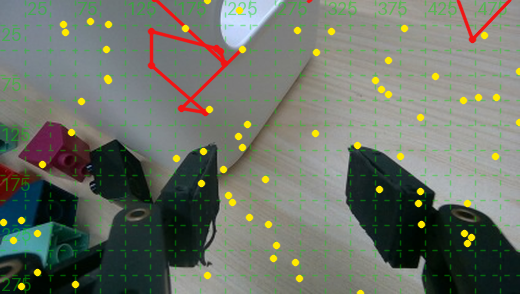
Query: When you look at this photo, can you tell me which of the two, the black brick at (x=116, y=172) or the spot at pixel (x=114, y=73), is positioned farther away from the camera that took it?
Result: the black brick at (x=116, y=172)
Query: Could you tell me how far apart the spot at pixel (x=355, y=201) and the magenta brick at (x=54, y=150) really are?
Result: 0.196 m
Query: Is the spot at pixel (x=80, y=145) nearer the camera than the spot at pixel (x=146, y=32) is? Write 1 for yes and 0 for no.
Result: 0
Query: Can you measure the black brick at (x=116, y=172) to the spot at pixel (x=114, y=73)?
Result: 0.086 m
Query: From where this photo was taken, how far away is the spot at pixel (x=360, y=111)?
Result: 0.199 m
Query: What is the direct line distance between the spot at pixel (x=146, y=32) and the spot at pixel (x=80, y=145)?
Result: 0.159 m
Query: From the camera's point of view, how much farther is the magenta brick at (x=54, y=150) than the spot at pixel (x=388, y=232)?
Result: 0.108 m
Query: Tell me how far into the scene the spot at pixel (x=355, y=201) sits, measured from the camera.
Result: 0.093 m
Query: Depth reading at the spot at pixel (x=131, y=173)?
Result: 0.174 m
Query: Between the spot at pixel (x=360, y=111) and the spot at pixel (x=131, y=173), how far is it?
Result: 0.168 m
